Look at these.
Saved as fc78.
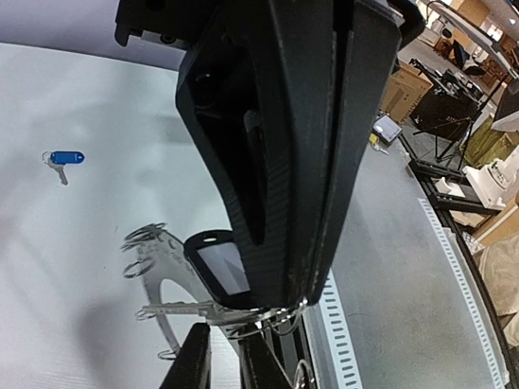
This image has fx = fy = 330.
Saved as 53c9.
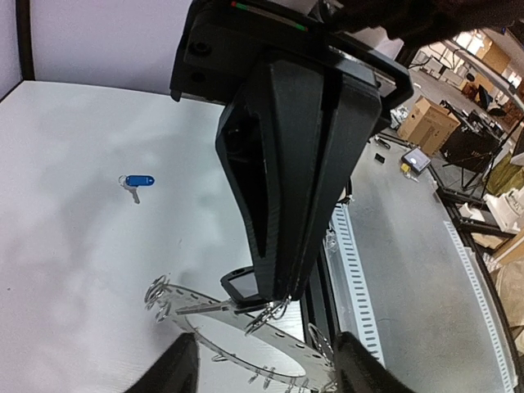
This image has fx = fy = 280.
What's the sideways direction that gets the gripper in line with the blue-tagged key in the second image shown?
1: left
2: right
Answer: 1: left
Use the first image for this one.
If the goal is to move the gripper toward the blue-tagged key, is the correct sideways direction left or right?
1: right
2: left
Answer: 2: left
